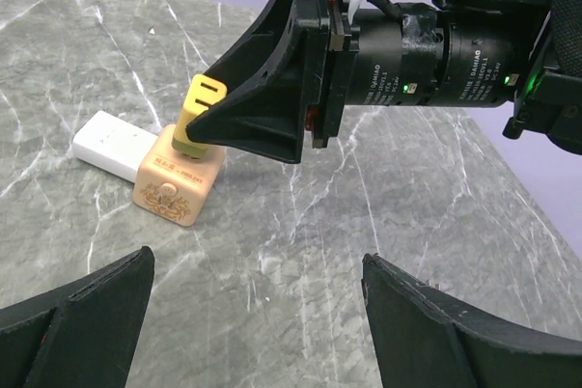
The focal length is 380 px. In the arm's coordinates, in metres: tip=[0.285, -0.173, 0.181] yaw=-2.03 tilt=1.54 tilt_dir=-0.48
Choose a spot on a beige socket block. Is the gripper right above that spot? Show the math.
Beige socket block: pixel (173, 184)
Spot straight below the gripper: (165, 367)
Offset right in the picture ≈ -0.028 m, after correcting for the viewing angle (in raw pixels, the point is right of the landing spot)
Offset up in the picture ≈ 0.121 m
Picture right, in the arm's axes = (cos(yaw), sin(yaw)) = (cos(-2.03), sin(-2.03)) = (-0.443, -0.896)
Picture up, in the arm's axes = (-sin(yaw), cos(yaw)) = (0.896, -0.443)
Move = offset right × picture right + offset up × picture up = -0.028 × (-0.443, -0.896) + 0.121 × (0.896, -0.443) = (0.121, -0.029) m
Goal = tip + move = (0.285, -0.173) + (0.121, -0.029) = (0.406, -0.202) m
Length of the move = √(0.121² + (-0.029)²) = 0.124 m
Lined up (within 0.02 m)? 0.124 ≥ 0.02, so no
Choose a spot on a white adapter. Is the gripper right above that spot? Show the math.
White adapter: pixel (109, 143)
Spot straight below the gripper: (165, 367)
Offset right in the picture ≈ -0.085 m
Offset up in the picture ≈ 0.162 m
Picture right, in the arm's axes = (cos(yaw), sin(yaw)) = (cos(-2.03), sin(-2.03)) = (-0.443, -0.896)
Picture up, in the arm's axes = (-sin(yaw), cos(yaw)) = (0.896, -0.443)
Move = offset right × picture right + offset up × picture up = -0.085 × (-0.443, -0.896) + 0.162 × (0.896, -0.443) = (0.183, 0.004) m
Goal = tip + move = (0.285, -0.173) + (0.183, 0.004) = (0.468, -0.169) m
Length of the move = √(0.183² + 0.004²) = 0.183 m
Lined up (within 0.02 m)? 0.183 ≥ 0.02, so no
